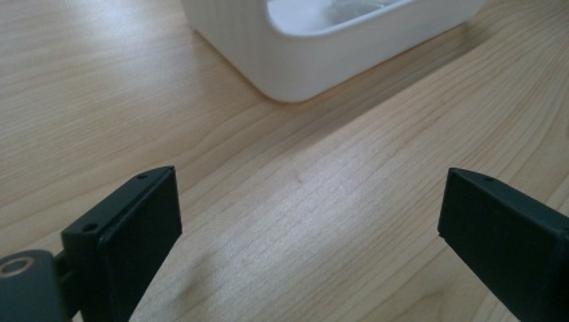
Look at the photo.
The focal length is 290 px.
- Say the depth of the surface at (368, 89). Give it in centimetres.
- about 18.9 cm
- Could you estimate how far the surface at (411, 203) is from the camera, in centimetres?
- about 14.0 cm
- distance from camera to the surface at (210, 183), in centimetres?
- about 14.1 cm
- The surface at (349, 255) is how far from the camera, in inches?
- about 4.9 in
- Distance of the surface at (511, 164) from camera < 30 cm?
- yes
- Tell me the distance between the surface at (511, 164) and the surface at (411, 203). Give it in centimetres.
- about 6.9 cm
